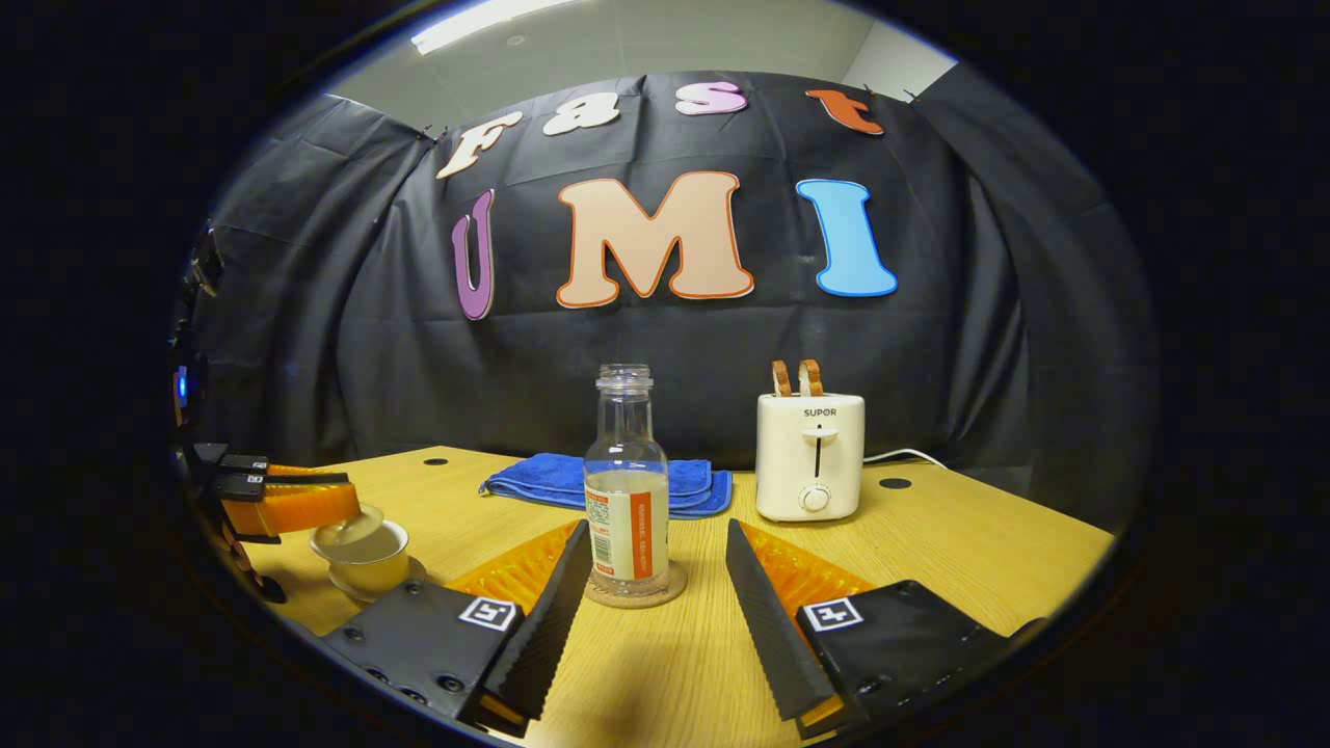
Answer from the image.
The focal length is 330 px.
Operator: Could you tell me the width of the bottle?
Robot: 5.8 cm
Operator: the depth at the bottle?
Robot: 21.1 cm
